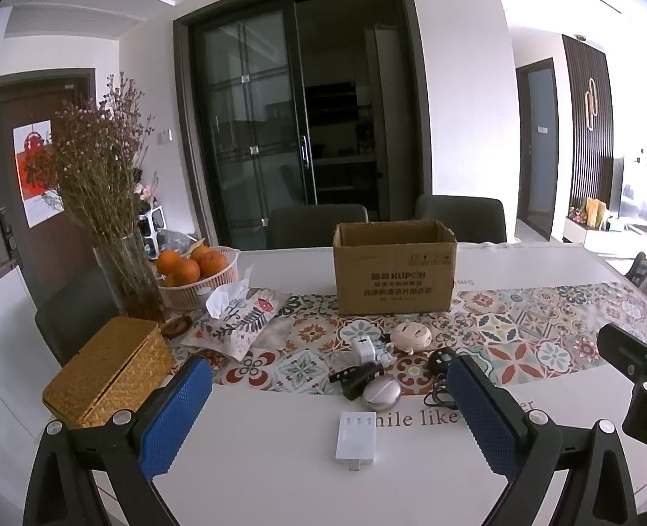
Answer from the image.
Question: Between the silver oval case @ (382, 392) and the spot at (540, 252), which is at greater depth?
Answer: spot at (540, 252)

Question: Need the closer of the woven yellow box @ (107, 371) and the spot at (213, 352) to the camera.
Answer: woven yellow box @ (107, 371)

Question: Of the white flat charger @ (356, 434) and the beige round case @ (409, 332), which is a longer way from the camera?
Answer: beige round case

